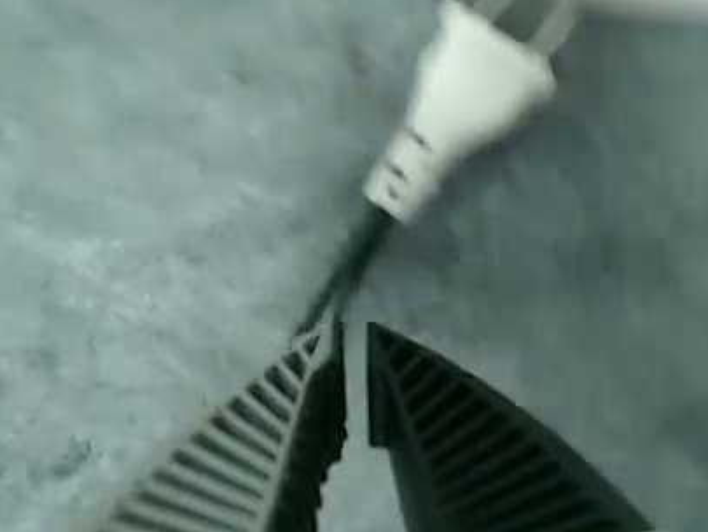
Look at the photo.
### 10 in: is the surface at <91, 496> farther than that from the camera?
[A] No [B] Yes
A

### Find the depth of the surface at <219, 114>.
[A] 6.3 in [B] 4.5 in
A

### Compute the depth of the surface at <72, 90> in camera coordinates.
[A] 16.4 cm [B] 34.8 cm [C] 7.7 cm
A

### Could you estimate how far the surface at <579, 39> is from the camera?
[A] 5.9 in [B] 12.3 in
A

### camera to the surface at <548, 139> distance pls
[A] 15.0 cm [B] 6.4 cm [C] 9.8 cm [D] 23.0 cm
A

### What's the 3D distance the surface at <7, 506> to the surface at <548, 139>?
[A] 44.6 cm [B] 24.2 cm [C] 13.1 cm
C

